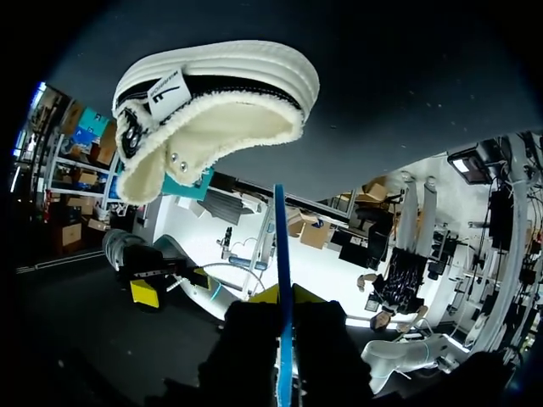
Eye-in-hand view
Seen from the camera, the spot at (361, 234) lies at a depth of 2.65 meters.
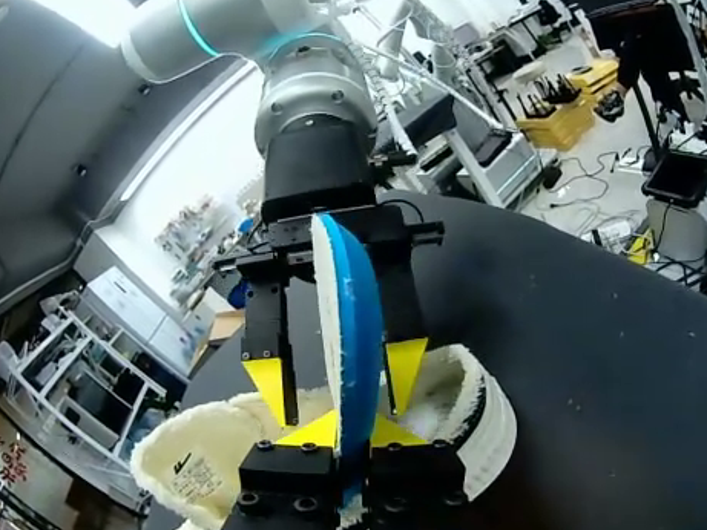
Seen from the camera, the insole @ (353, 305) lies at a depth of 0.07 meters.
